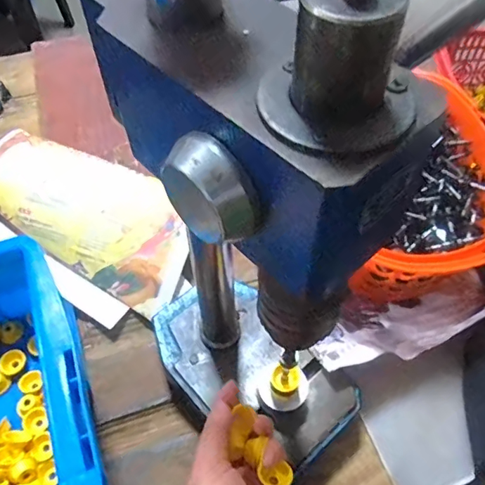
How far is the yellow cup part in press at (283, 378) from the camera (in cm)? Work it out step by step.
Endpoints: (282, 364), (282, 396)
Actual span ~ 2.7 cm
Apparent span = 396 - 364 = 32 px
Focal length ~ 480 px
Distance from the camera = focal length * actual span / apparent span = 480 * 2.7 / 32 = 40.5 cm
